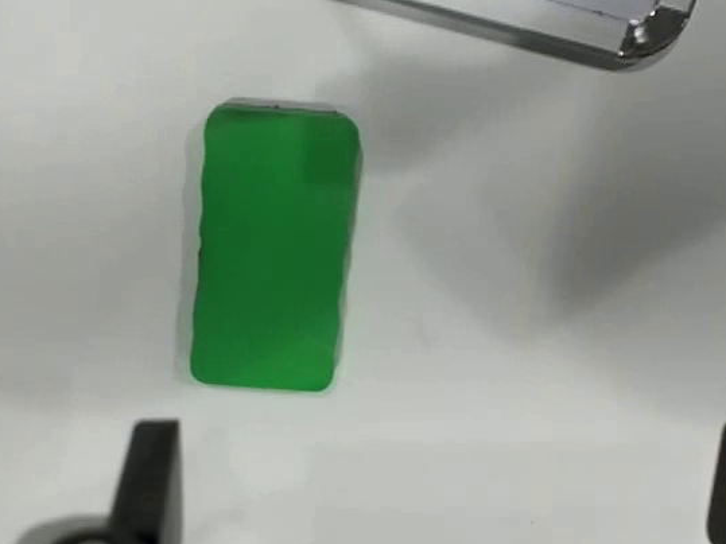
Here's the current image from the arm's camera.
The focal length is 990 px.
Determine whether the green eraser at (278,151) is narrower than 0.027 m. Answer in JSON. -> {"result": false}
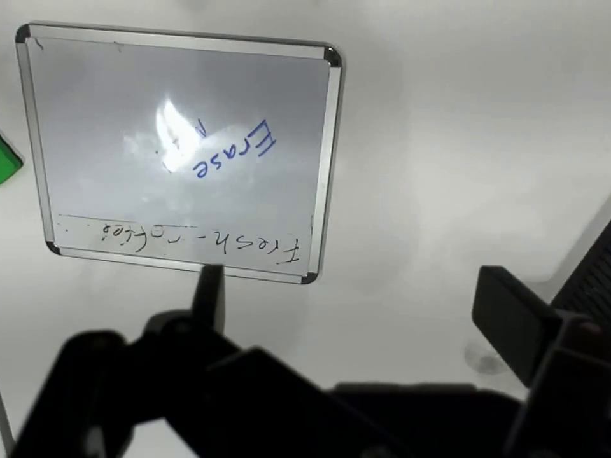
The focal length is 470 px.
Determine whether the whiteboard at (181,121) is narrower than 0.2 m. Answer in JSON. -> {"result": false}
